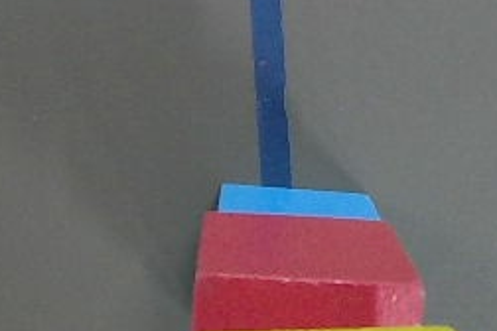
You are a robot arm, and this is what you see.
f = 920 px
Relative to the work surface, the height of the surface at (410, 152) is 0 mm.
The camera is 288 mm above the work surface.
